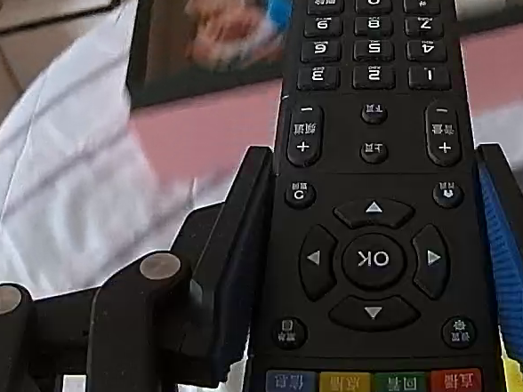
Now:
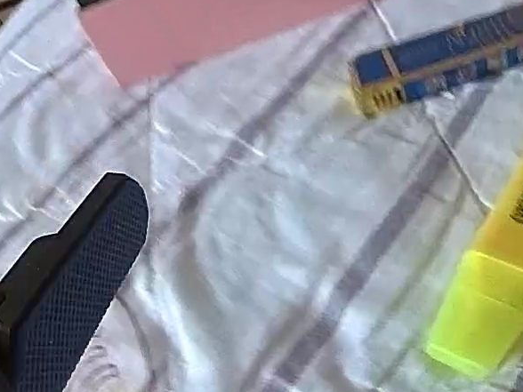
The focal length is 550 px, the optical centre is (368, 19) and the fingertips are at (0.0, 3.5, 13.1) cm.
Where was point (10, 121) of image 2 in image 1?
[44, 198]
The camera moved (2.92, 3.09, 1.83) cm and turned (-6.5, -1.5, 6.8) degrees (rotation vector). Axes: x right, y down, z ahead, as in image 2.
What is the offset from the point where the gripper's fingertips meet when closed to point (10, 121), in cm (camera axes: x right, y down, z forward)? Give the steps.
Match in image 1: (44, 198)
Lens distortion: too large to triangulate
Estimated depth ≈ 22.3 cm
Right of the camera ≈ -17.4 cm
Down from the camera ≈ 4.9 cm
Offset = (right, down, depth) - fingertips = (-17.4, 4.9, 22.3) - (0.0, 3.5, 13.1) = (-17.4, 1.4, 9.2) cm
Between the fingers? no
